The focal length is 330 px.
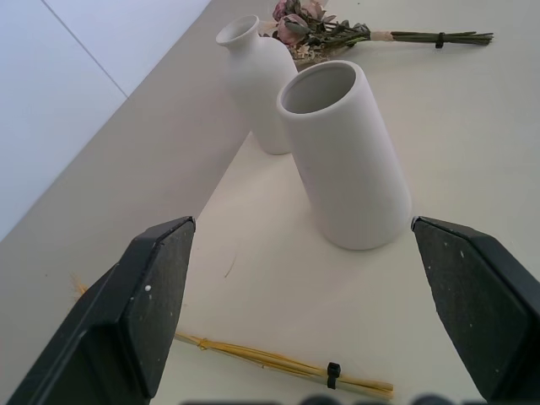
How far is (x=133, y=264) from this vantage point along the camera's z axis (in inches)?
2.69

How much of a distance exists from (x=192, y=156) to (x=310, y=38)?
225mm

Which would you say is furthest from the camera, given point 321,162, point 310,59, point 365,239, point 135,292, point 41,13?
point 41,13

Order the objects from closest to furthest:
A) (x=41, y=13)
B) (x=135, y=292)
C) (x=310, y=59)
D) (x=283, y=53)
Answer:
(x=135, y=292) → (x=283, y=53) → (x=310, y=59) → (x=41, y=13)

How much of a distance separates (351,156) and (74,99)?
63.0 cm

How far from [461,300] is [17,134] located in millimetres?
694

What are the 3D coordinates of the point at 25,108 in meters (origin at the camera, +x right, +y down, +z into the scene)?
(-0.424, -0.168, 0.565)

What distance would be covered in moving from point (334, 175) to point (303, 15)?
341mm

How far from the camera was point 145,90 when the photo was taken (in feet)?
2.314

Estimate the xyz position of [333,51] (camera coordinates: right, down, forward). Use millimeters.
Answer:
(88, -212, 455)

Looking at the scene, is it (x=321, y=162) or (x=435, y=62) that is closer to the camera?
(x=321, y=162)

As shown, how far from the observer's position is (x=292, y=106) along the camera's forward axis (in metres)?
0.217

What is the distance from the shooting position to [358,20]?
1.635 feet

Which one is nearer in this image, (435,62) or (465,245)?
(465,245)

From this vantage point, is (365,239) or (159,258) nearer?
(159,258)

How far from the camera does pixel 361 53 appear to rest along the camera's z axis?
44.4cm

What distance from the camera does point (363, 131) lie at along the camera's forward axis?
194 millimetres

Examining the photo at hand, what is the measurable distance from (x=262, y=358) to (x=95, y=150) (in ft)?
1.792

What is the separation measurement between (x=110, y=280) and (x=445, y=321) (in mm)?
82

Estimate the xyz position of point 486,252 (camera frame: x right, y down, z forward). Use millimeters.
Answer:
(47, 10, 71)

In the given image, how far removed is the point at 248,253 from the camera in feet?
1.053

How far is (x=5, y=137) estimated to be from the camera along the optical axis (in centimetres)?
54.7

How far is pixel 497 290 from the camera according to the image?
65 mm
